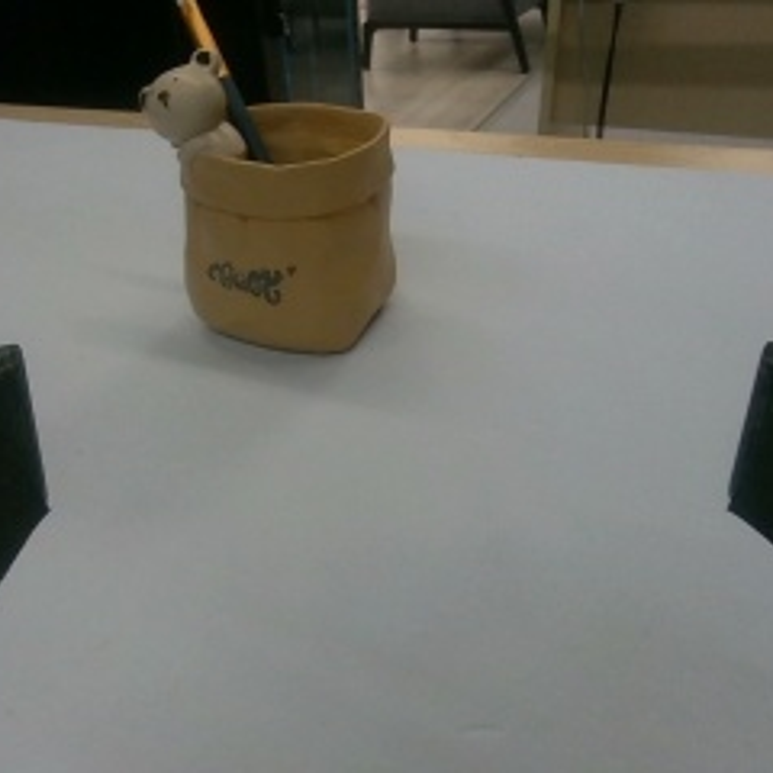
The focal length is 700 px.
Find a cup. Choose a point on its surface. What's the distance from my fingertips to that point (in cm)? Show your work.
Where the fingertips would meet: at (392, 427), depth ≈ 11.2 cm
Cup: at (291, 227), depth ≈ 24.1 cm
Ahead = object depth - fingertip depth = 24.1 - 11.2 = 12.9 cm
Right of the fingertips ≈ -2.5 cm
Down from the fingertips ≈ -6.1 cm
Total distance = √(ahead² + right² + down²) = √(12.9² + (-2.5)² + (-6.1)²) = 14.5 cm
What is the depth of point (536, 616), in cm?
17.3
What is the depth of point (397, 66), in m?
3.447
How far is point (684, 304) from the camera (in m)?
0.281
